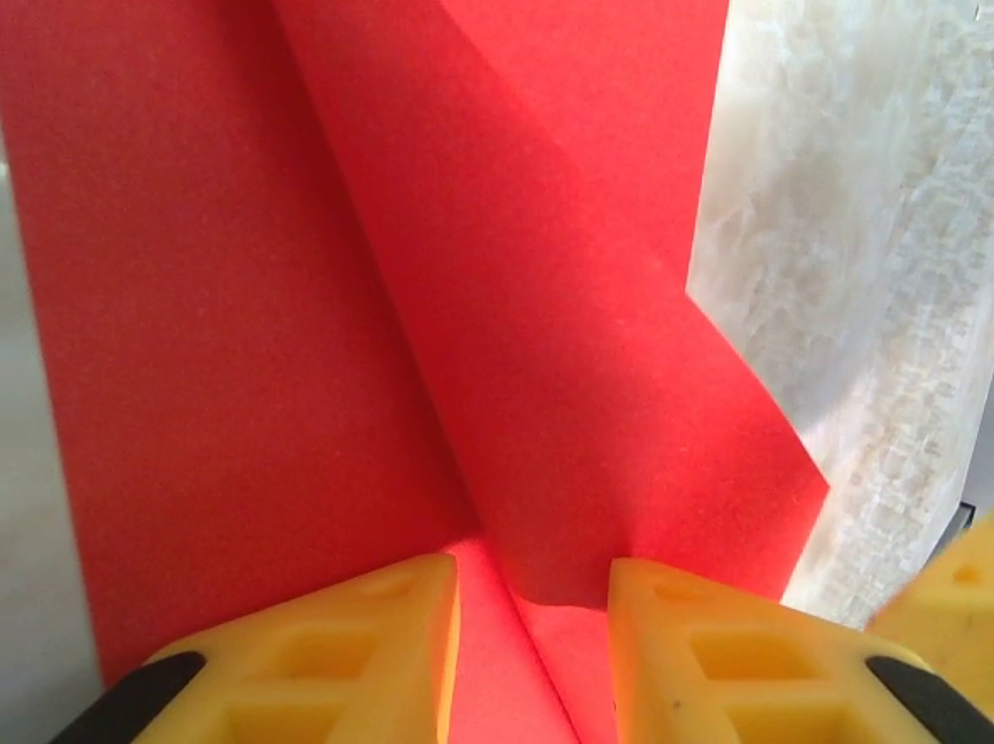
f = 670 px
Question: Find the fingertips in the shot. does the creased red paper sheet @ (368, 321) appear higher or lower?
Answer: higher

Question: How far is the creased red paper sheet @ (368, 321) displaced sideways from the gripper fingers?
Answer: left by 1.9 cm

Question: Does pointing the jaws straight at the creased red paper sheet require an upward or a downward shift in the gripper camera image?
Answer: up

